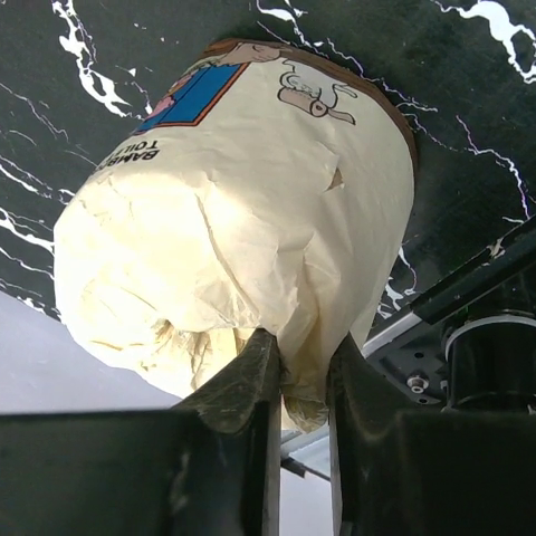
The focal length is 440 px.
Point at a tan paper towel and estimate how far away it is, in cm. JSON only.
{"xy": [251, 207], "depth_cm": 10.8}
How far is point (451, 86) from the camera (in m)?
0.178
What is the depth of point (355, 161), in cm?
13.7
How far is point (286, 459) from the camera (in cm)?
47.9
